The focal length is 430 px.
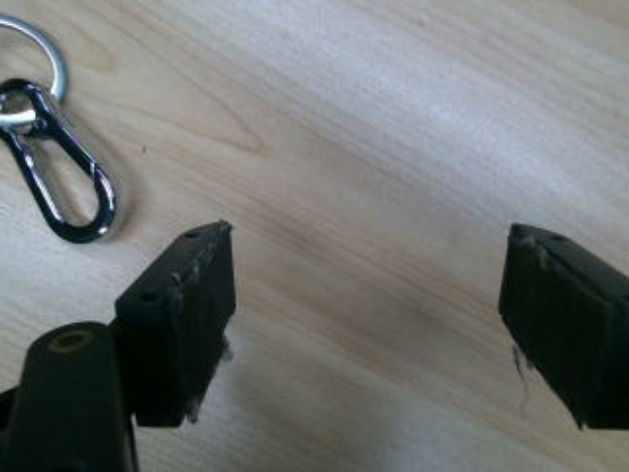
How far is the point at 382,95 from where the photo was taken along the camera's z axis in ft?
0.410

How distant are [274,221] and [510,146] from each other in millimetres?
74

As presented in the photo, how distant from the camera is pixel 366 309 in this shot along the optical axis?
12.4cm

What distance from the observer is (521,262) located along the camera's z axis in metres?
0.088

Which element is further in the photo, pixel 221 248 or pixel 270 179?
pixel 270 179

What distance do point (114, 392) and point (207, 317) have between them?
2.7cm

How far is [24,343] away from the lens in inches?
4.81

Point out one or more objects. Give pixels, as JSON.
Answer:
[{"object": "keyring clip", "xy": [32, 138]}]

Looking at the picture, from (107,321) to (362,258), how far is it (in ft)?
0.244

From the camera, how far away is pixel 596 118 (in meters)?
0.126

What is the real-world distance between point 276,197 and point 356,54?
0.048 metres

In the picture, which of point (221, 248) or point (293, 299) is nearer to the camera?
point (221, 248)

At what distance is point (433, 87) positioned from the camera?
12.5 cm

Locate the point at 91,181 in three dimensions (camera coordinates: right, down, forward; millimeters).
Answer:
(-63, -15, 123)

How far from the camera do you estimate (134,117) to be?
12.4 cm

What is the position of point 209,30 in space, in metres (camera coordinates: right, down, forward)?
(-0.030, -0.059, 0.124)

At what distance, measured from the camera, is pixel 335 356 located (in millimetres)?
123
